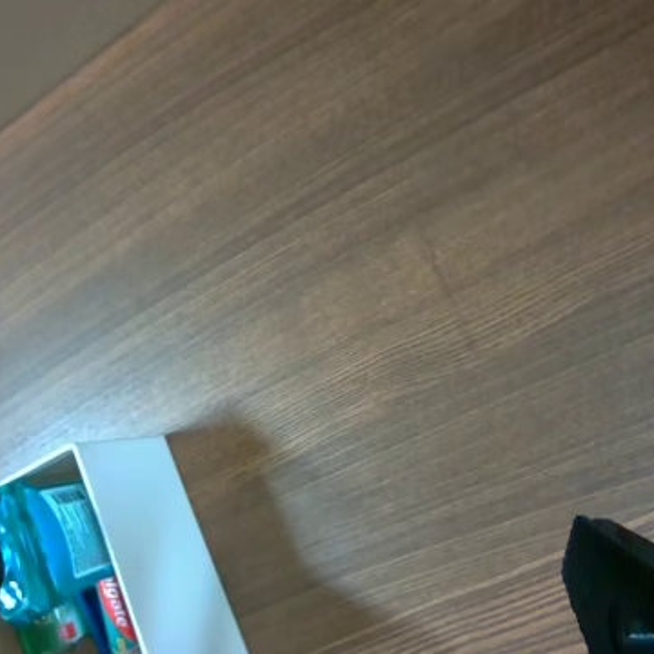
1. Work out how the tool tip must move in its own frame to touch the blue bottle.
Left 14.2 cm, down 19.1 cm, forward 18.2 cm
